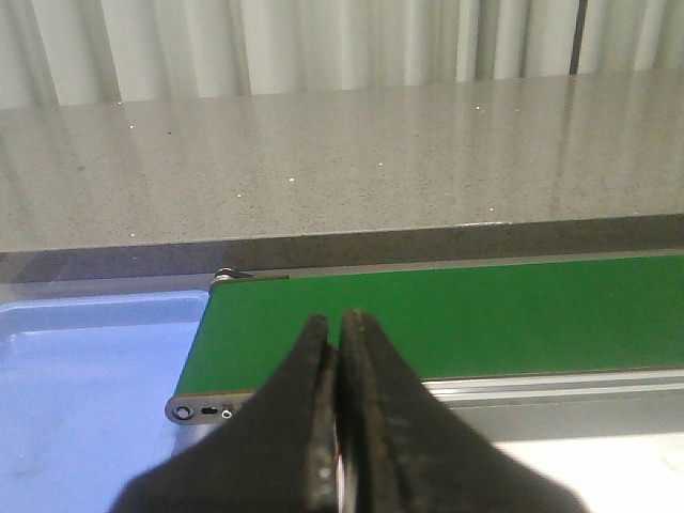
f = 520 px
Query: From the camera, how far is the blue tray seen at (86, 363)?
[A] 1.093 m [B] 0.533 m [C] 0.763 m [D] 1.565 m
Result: [B]
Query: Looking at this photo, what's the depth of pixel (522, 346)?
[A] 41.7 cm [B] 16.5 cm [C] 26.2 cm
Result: [A]
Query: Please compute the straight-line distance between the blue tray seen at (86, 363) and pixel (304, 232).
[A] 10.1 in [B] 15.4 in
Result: [A]
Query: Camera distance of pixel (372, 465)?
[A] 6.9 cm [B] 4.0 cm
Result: [A]
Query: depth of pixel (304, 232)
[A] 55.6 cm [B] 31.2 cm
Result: [A]
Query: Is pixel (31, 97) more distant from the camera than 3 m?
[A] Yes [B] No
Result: [B]
